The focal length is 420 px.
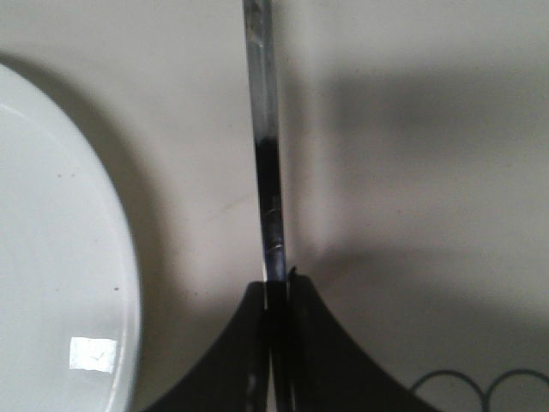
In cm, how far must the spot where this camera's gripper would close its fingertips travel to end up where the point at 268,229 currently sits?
2.5

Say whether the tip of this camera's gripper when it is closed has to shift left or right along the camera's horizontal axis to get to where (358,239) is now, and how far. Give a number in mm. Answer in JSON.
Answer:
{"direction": "right", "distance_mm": 25}

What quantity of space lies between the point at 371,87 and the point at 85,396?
136 millimetres

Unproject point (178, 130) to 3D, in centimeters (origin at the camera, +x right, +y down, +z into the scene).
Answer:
(-3.2, -2.2, 14.6)

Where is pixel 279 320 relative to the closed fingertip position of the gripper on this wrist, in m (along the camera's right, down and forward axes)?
(-0.001, 0.003, 0.003)

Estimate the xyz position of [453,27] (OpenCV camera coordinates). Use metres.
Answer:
(0.059, -0.055, 0.140)

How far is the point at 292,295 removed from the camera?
0.102 metres

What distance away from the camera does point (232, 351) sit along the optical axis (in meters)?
0.079

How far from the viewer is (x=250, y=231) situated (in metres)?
0.139

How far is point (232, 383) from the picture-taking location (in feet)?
0.226

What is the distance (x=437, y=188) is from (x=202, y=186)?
7.6 cm

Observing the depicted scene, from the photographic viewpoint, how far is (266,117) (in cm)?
13.2

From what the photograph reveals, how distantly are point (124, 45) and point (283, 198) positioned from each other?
0.260 feet

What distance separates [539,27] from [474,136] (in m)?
0.041

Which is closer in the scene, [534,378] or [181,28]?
[534,378]

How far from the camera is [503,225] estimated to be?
0.131 metres

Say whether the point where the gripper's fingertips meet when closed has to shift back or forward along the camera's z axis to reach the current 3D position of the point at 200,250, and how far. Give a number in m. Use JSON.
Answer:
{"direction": "forward", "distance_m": 0.024}

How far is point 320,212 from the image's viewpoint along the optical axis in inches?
5.42

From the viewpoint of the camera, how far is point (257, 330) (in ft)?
0.286

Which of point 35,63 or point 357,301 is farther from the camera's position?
point 35,63

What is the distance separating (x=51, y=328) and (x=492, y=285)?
0.141 metres

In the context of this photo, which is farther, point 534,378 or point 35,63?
point 35,63

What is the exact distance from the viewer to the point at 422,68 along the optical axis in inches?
5.48

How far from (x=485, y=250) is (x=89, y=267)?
12.6 cm

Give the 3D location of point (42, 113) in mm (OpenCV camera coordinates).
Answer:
(-76, -27, 141)
